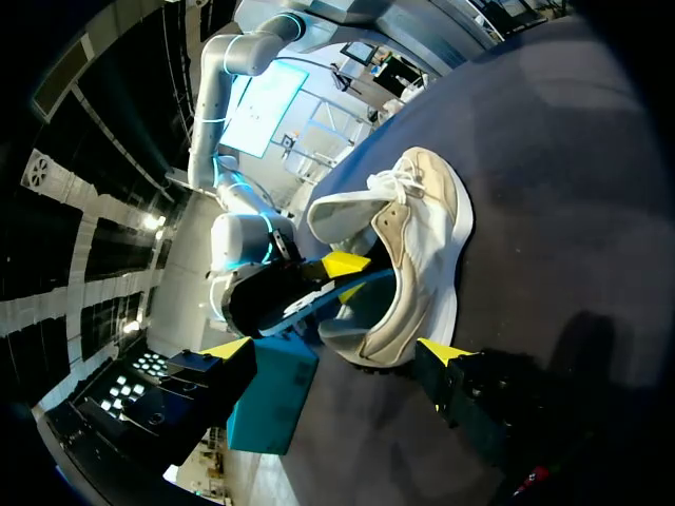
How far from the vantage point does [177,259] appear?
5.644 m

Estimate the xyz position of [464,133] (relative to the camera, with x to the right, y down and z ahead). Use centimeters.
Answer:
(19.1, -18.6, 25.2)

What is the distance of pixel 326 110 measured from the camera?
2.998m

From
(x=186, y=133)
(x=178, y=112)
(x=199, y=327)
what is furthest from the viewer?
(x=199, y=327)

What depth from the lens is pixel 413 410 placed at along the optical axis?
0.187 meters

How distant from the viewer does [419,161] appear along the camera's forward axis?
0.237 m

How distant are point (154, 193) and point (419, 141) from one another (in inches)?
270.87

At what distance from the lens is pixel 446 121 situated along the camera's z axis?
0.297m

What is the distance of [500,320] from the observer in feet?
0.489

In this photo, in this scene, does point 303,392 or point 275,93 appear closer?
point 303,392

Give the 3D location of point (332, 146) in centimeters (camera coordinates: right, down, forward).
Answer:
(-5.0, -194.1, 350.8)

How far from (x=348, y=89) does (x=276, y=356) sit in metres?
3.272

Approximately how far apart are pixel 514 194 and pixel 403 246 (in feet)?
0.451

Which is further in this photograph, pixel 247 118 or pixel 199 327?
pixel 199 327

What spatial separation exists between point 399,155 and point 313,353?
1.491 ft

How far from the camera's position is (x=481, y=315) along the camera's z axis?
16.9 cm

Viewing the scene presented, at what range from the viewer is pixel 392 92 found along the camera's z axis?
79.08 inches

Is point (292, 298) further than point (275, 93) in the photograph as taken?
No

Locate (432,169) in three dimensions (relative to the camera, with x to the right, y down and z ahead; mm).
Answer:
(111, -102, 223)

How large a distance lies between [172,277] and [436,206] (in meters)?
7.531

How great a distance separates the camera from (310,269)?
0.232 meters

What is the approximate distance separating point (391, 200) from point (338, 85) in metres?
3.318

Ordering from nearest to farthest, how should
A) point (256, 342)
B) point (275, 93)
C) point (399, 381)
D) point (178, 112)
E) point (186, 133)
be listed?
point (399, 381) → point (256, 342) → point (275, 93) → point (178, 112) → point (186, 133)
